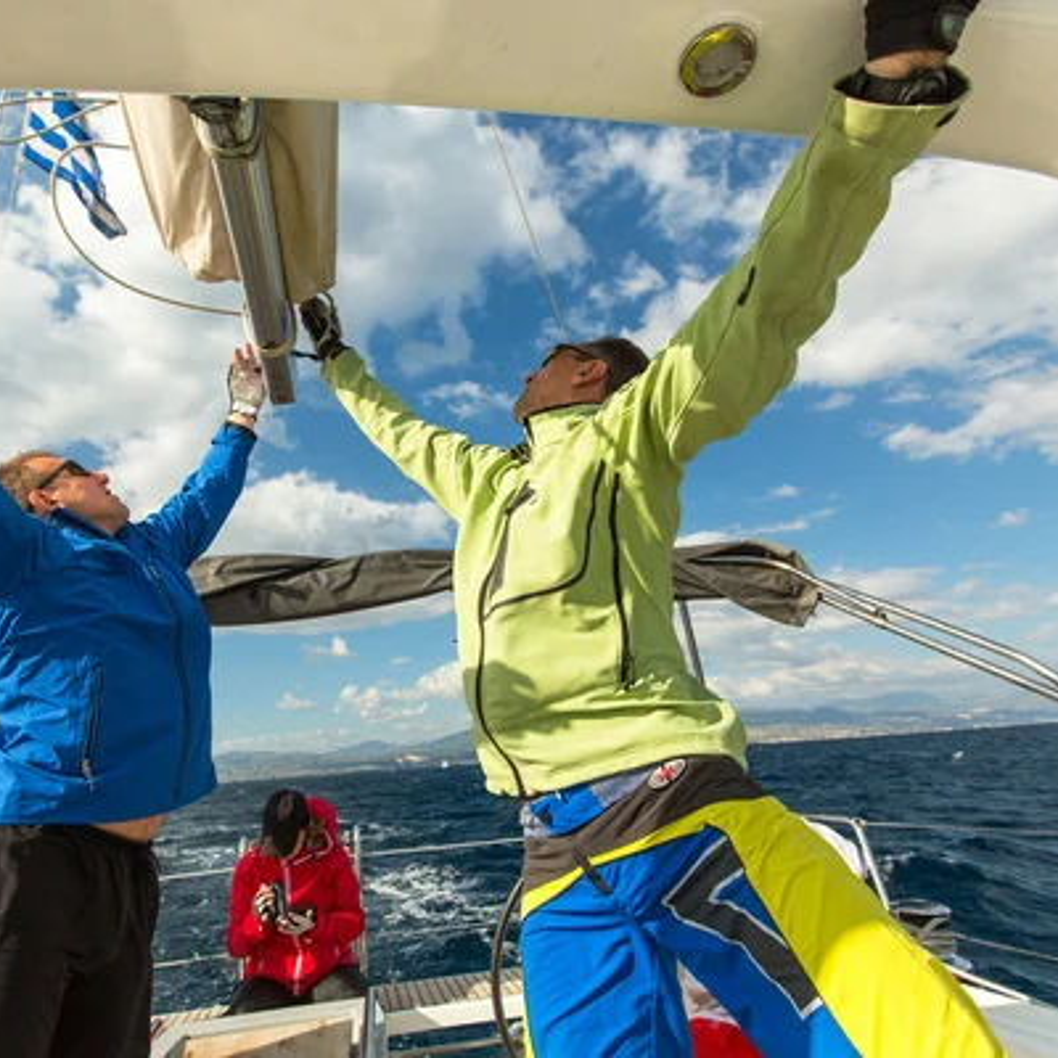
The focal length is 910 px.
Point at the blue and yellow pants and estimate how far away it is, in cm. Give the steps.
Position in the image: (723, 940)
Opposite edges: (527, 897), (987, 1024)
Apparent size = √((987 - 527)² + (1024 - 897)²) = 477 px
Physical size ≈ 54.5 cm
Depth = focal length · physical size / apparent size = 910 · 54.5 / 477 = 104.0 cm
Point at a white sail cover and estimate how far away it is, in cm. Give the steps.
Position in the image: (202, 191)
Opposite edges: (130, 141), (337, 226)
Apparent size = √((337 - 130)² + (226 - 141)²) = 224 px
Physical size ≈ 30.2 cm
Depth = focal length · physical size / apparent size = 910 · 30.2 / 224 = 122.7 cm
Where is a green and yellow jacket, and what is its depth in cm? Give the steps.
Position in the image: (625, 485)
Opposite edges: (477, 744), (863, 104)
Apparent size = √((863 - 477)² + (744 - 104)²) = 747 px
Physical size ≈ 99.2 cm
Depth = focal length · physical size / apparent size = 910 · 99.2 / 747 = 120.8 cm
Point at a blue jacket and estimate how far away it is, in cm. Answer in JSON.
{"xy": [62, 620], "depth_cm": 132.4}
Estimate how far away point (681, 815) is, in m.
1.072
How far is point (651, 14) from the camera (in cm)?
83.3
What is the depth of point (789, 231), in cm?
91.1
